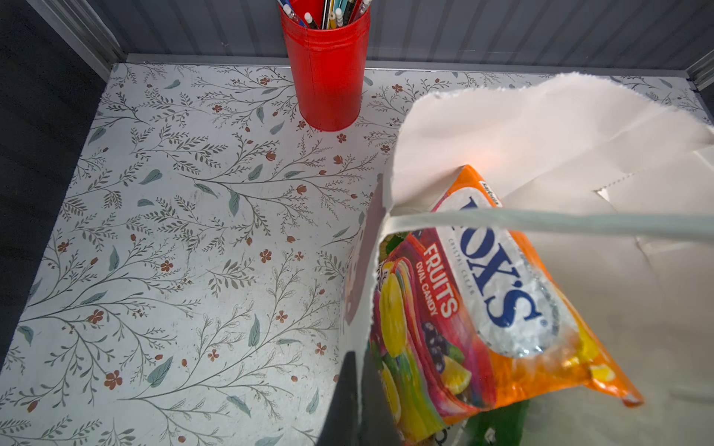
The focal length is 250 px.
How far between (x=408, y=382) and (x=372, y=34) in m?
0.52

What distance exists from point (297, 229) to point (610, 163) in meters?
0.32

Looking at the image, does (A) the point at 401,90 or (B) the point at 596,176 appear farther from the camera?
(A) the point at 401,90

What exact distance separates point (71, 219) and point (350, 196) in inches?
15.19

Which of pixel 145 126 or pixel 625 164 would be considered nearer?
pixel 625 164

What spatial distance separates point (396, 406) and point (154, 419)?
291mm

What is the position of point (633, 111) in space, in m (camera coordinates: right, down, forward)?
(0.135, -0.051, 0.122)

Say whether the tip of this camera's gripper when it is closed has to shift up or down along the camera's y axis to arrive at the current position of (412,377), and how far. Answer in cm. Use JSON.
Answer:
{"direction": "down", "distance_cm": 3.8}

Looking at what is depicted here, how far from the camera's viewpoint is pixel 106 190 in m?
0.36

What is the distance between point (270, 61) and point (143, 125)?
233 millimetres

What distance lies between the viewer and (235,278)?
0.33m

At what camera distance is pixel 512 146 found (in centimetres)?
14.2

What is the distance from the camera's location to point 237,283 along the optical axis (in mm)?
331

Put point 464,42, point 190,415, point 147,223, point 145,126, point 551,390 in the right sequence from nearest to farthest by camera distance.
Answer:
point 551,390 → point 190,415 → point 147,223 → point 145,126 → point 464,42

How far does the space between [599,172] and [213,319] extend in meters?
0.40

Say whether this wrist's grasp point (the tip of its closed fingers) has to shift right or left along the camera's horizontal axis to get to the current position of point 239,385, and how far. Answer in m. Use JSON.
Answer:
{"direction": "left", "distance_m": 0.138}

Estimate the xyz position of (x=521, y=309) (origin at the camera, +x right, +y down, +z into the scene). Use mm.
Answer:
(75, 37, 115)

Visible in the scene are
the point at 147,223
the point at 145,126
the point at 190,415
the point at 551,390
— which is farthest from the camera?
the point at 145,126

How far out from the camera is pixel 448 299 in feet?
0.47

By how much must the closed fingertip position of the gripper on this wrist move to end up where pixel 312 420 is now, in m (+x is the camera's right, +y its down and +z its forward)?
(-0.051, 0.160, 0.193)

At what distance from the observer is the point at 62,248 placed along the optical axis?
1.087 ft

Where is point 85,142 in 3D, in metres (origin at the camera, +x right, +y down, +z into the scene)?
(-0.417, -0.117, 0.383)

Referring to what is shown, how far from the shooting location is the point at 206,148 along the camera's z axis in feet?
1.29

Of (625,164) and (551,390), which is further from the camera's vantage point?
(625,164)

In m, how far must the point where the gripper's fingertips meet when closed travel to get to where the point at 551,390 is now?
0.08

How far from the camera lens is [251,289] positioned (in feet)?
1.08

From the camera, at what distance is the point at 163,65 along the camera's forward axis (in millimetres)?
439
